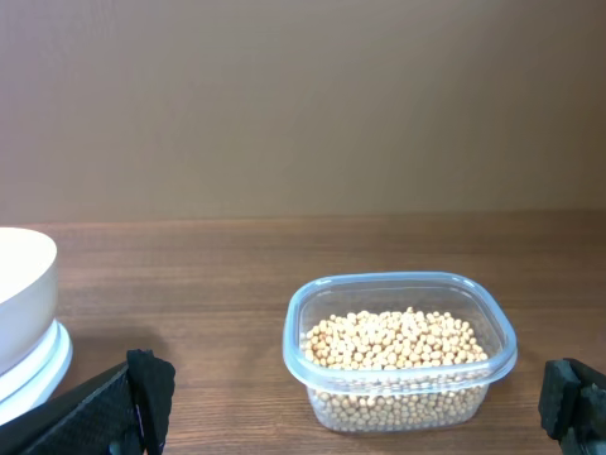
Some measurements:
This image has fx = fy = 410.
[request] Will moving the gripper forward by 8 centimeters overshoot the beans seen at column 393, row 341 at the fingertips?
a) No b) Yes
[reply] a
[request] Which side of the image would the beans seen at column 393, row 341 move toward on its way to the bowl seen at column 1, row 303, the left or the right?
a) right b) left
[reply] b
[request] Moving the gripper 20 centimeters ahead, are its fingertips left short of the bowl seen at column 1, row 303?
a) Yes b) No
[reply] b
